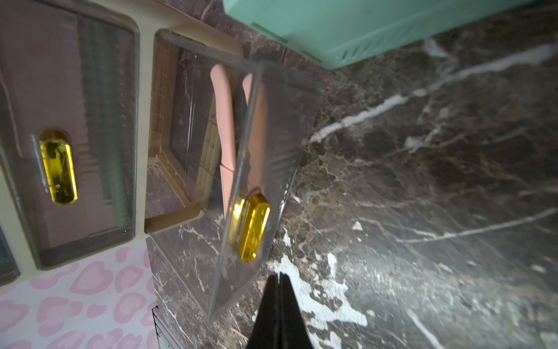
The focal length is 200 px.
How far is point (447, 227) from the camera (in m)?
0.110
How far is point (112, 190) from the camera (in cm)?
16.8
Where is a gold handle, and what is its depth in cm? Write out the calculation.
Pixel: (57, 161)
Endpoints: (52, 130), (65, 205)
Apparent size = √((65 - 52)² + (205 - 130)²) = 76 px
Physical size ≈ 4.8 cm
Distance from the camera = focal length × physical size / apparent size = 200 × 4.8 / 76 = 12.6 cm
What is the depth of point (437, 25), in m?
0.093
